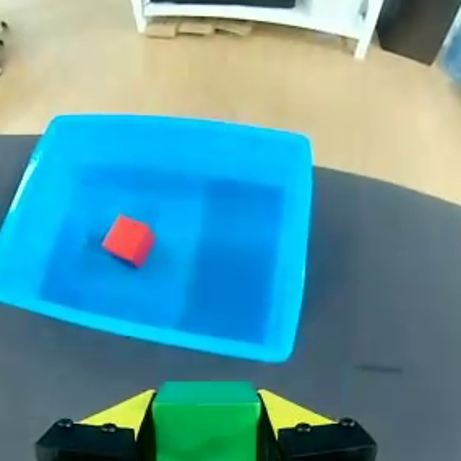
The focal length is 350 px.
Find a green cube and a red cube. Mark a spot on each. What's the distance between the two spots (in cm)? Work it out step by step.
Green cube: at (206, 439), depth ≈ 9.8 cm
Red cube: at (127, 239), depth ≈ 26.6 cm
Offset across the image ≈ 10.4 cm
Depth offset = 26.6 − 9.8 = 16.8 cm
Straight-line distance = √(offset across the image² + depth offset²) = √(10.4² + 16.8²) = 19.8 cm
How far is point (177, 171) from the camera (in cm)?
30.8
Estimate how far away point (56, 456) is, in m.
0.07
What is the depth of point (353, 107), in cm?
121.8
